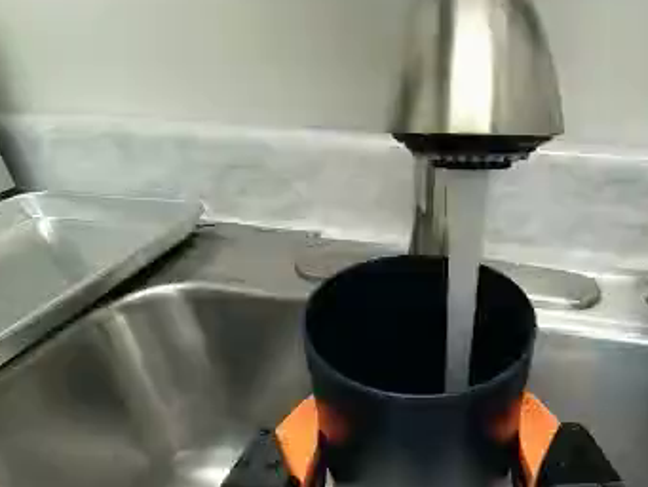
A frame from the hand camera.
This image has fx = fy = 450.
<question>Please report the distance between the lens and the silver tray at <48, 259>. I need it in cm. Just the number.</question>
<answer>49.9</answer>
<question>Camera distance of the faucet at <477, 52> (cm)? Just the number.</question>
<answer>12.5</answer>
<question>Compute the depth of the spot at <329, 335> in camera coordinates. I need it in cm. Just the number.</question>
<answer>15.0</answer>
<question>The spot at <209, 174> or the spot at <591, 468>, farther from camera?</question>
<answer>spot at <209, 174></answer>
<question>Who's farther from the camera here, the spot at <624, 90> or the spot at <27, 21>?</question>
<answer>spot at <27, 21></answer>
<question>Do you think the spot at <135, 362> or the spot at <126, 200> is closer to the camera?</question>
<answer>spot at <135, 362></answer>
